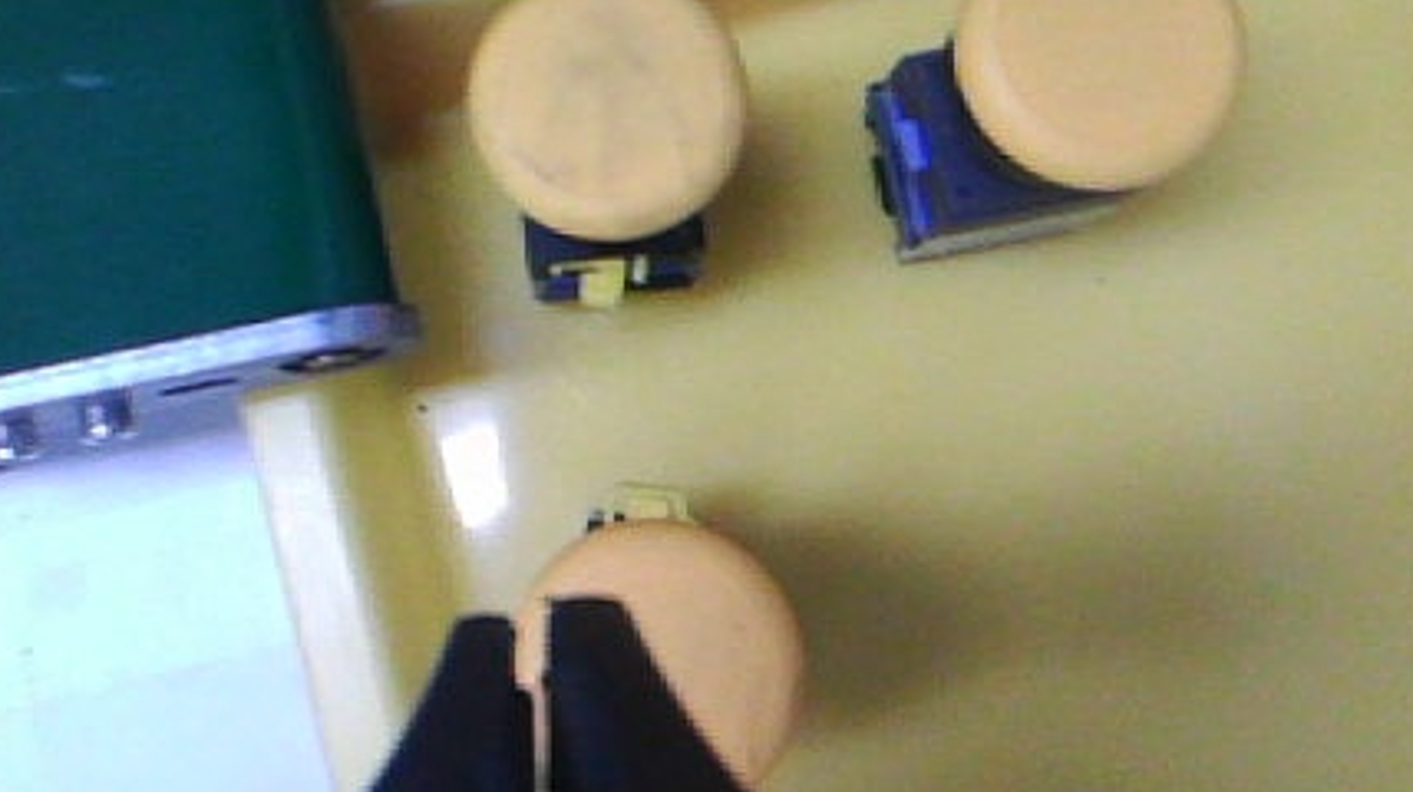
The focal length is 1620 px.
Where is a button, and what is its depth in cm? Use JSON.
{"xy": [701, 595], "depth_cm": 21.0}
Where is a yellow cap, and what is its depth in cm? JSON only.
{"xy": [1097, 41], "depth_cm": 21.8}
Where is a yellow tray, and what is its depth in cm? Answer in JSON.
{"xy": [1170, 519], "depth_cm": 28.2}
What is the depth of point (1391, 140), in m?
0.291
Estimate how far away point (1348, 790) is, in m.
0.275
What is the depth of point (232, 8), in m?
0.230
